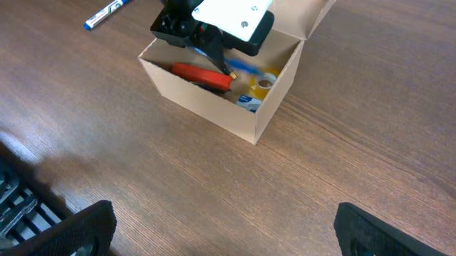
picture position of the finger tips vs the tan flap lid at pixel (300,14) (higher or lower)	Lower
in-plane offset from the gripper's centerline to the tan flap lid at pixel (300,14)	Right: 10.9 cm; up: 8.2 cm
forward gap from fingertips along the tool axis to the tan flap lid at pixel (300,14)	31.3 cm
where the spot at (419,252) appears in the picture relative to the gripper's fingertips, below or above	Below
